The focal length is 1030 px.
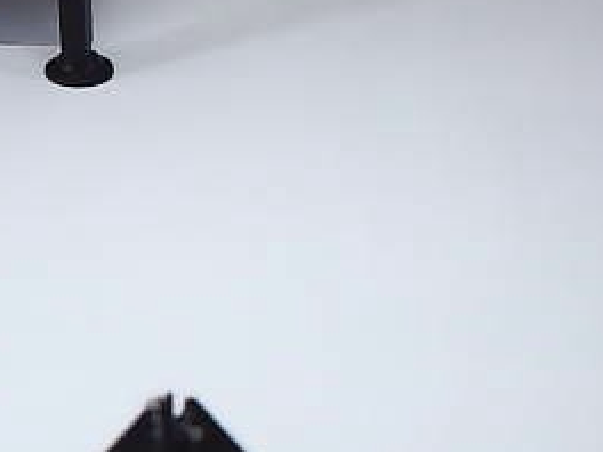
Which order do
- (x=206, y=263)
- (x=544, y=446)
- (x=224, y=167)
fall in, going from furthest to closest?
(x=224, y=167) → (x=206, y=263) → (x=544, y=446)

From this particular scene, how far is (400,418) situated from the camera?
0.918ft

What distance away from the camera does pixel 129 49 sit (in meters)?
0.441

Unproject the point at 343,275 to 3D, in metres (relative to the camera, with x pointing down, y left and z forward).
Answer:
(0.015, -0.013, 0.327)

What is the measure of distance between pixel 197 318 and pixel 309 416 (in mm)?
48

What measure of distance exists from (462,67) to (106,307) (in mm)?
212

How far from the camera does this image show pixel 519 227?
357 millimetres

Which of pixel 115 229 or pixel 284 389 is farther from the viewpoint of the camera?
pixel 115 229

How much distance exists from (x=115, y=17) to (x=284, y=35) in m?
0.078

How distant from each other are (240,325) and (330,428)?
0.045 m

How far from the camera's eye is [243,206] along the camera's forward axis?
0.352 meters

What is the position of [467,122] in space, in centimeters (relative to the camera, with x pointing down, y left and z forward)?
(-4.0, -6.3, 41.1)

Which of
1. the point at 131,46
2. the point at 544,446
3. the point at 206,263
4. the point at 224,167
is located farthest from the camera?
the point at 131,46

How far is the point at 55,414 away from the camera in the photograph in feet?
0.877

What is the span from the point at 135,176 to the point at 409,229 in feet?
0.316

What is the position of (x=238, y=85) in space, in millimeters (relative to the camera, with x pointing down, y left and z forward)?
(-57, 25, 421)

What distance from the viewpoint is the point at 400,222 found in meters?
0.352

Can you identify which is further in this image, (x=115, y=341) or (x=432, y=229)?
(x=432, y=229)

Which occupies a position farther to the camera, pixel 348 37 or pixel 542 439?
pixel 348 37

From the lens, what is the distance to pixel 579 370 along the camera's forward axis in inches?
11.87

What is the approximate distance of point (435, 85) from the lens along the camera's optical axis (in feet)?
1.424

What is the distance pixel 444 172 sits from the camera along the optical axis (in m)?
0.380

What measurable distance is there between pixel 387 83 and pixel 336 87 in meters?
0.022
